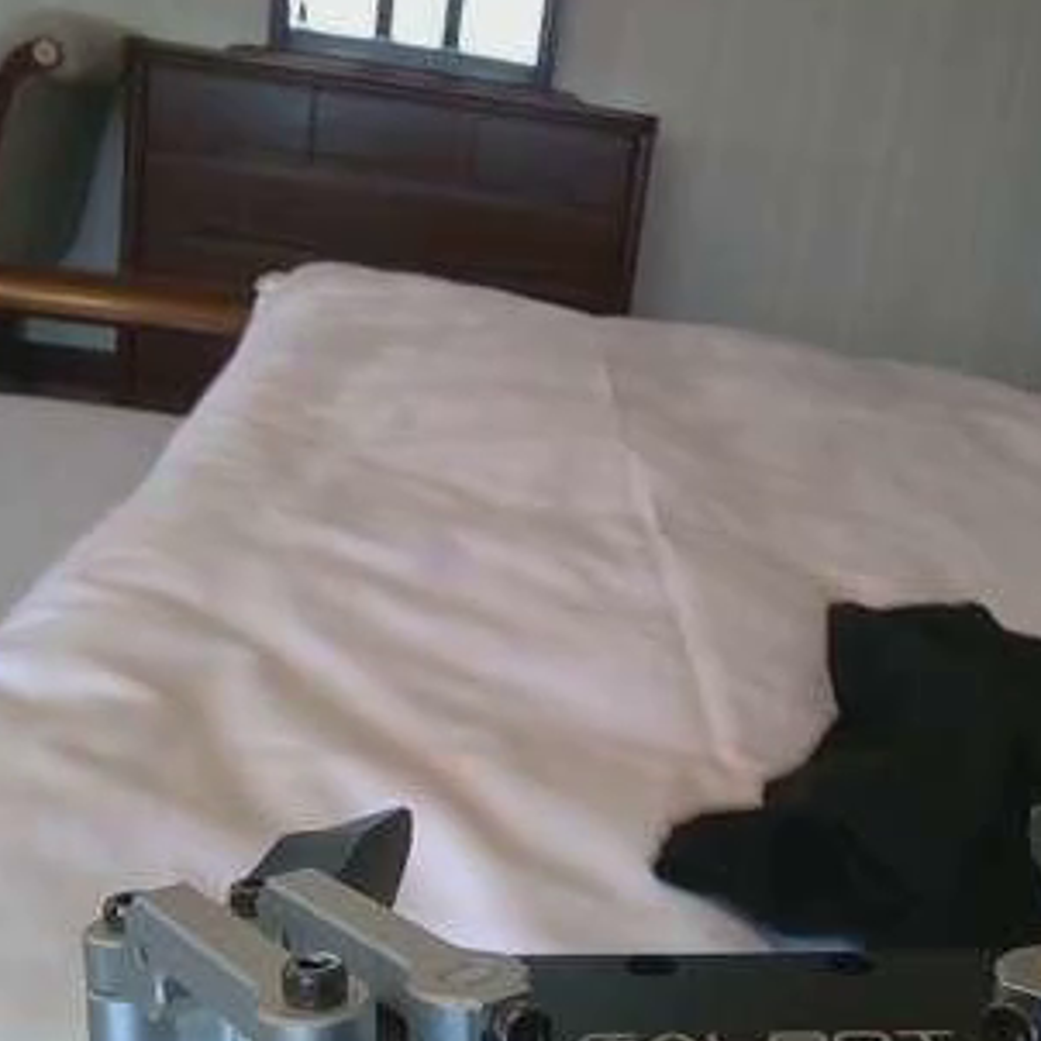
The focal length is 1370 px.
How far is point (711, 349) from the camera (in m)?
1.44
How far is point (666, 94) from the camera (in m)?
3.50
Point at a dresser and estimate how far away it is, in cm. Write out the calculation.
Pixel: (267, 160)
Endpoints: (124, 154), (641, 210)
Size in pixels = √((641 - 124)² + (210 - 154)²) = 520 px
Real size ≈ 113.3 cm
Distance from the camera = focal length × real size / size in pixels = 1370 × 113.3 / 520 = 298.5 cm
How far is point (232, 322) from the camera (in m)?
1.65
